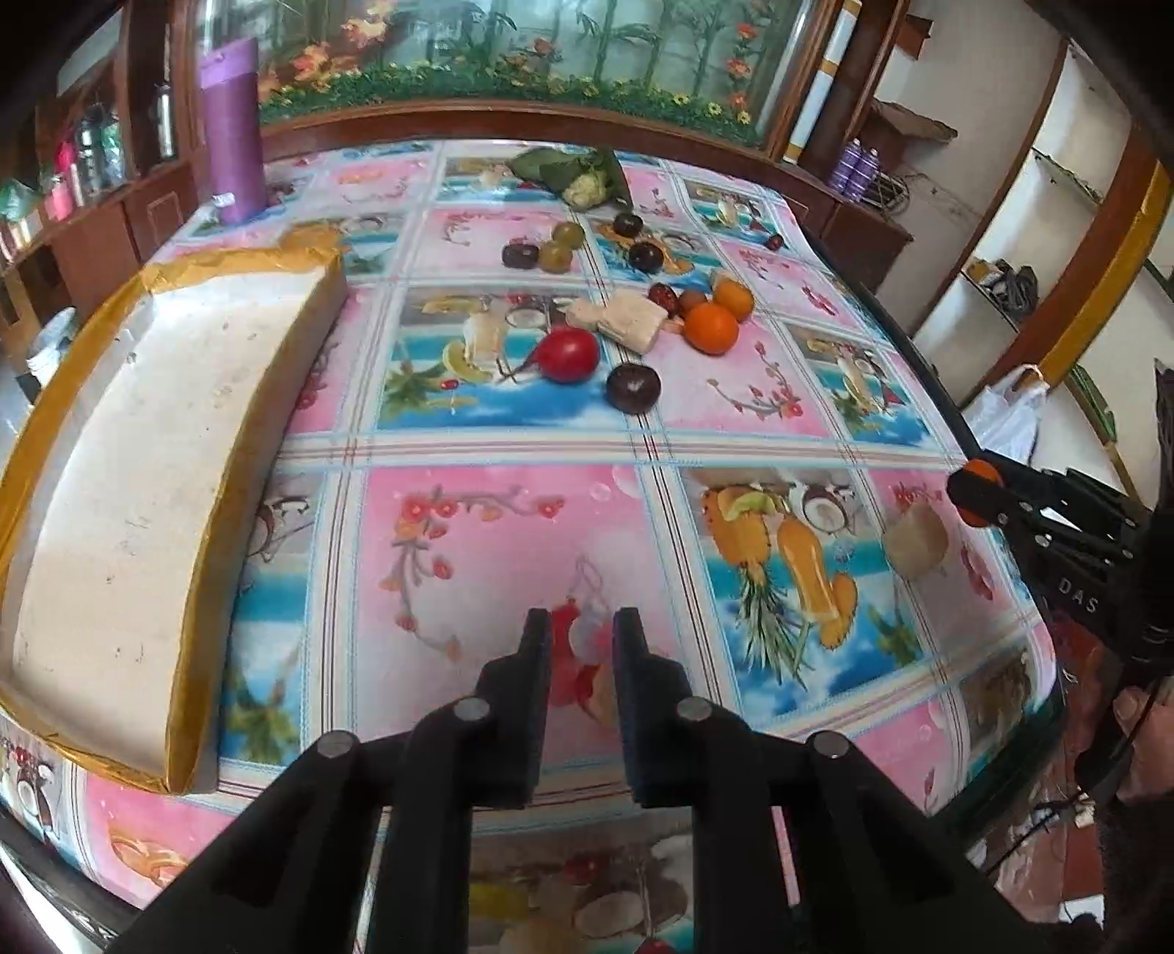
**Width of the dark brown fruit near <633, 385> greater than 1.6 centimetres? (yes/no)**
yes

**How much distance lies between the dark brown fruit near <633, 385> and the purple flask near <837, 183>, point to point (cm)?**
It comes to 149.2 centimetres.

**For my depth test, please say which of the orange near <711, 329> and the purple flask near <837, 183> is the farther object.**
My answer is the purple flask.

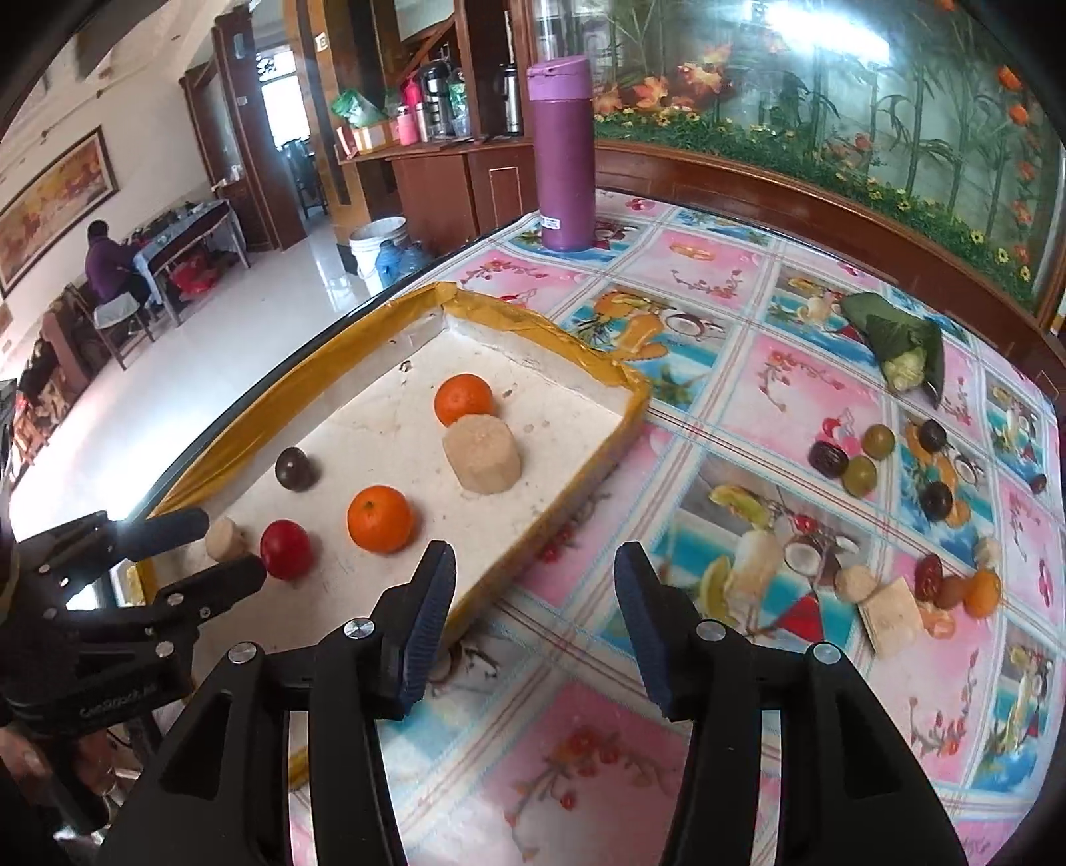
**Width of the pale cylindrical chunk near <479, 443> greater than 2 centimetres? (yes/no)**
yes

**How much distance lies between the pale cylindrical chunk near <479, 443> and the orange near <379, 512>, point to point (cm)?**
It comes to 6.2 centimetres.

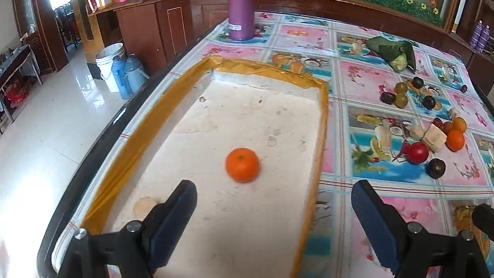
**Width of the orange near <242, 166> greater than 2 centimetres? (yes/no)**
yes

**How much distance lies between the tray near <233, 266> and the orange near <242, 166>, point to point (cm)?**
It comes to 9.5 centimetres.

